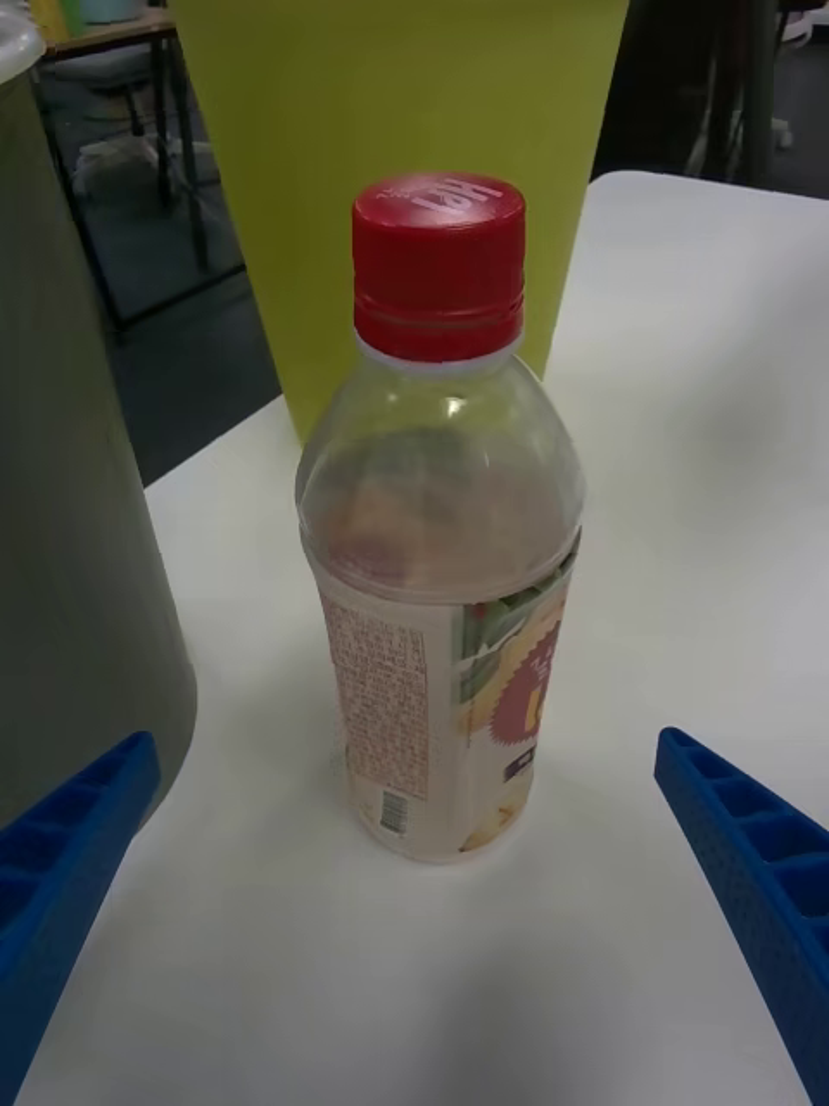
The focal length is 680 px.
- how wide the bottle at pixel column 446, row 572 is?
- 6.4 centimeters or so.
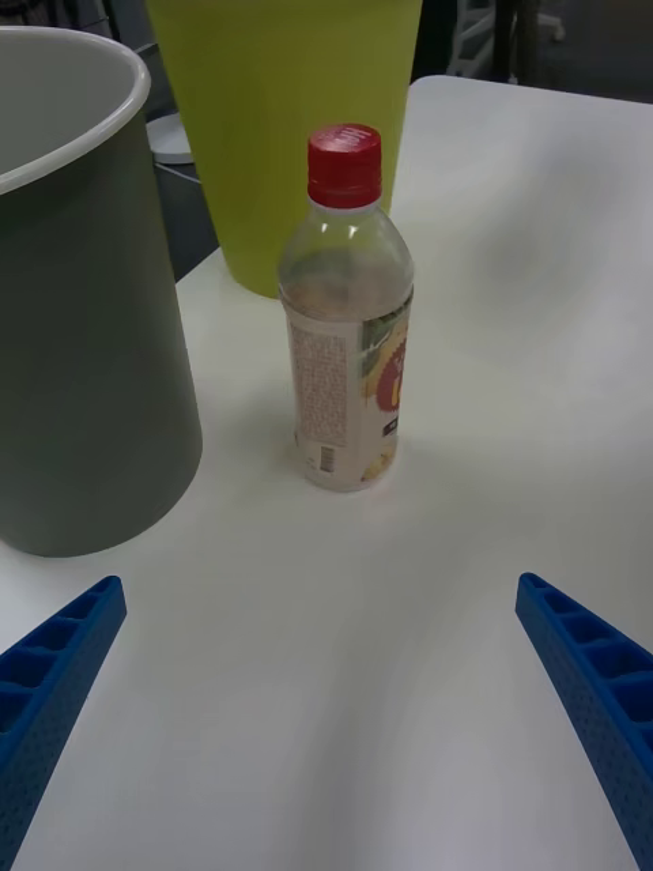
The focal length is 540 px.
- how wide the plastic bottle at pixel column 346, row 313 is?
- 6.1 centimeters or so.
